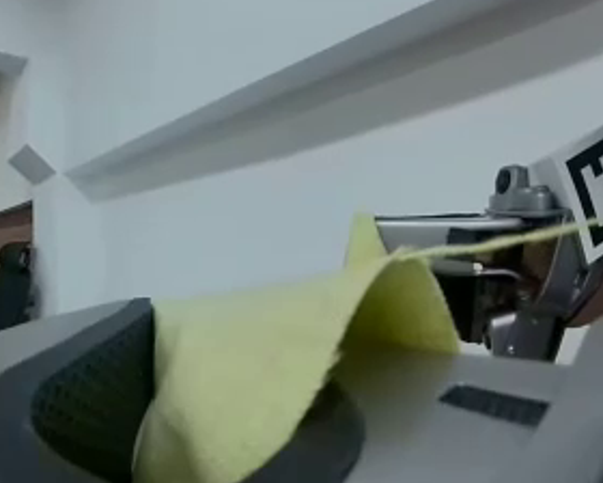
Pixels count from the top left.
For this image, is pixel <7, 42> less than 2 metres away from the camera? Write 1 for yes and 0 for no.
1
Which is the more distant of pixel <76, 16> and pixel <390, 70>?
pixel <76, 16>
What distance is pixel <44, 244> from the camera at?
1.308 metres
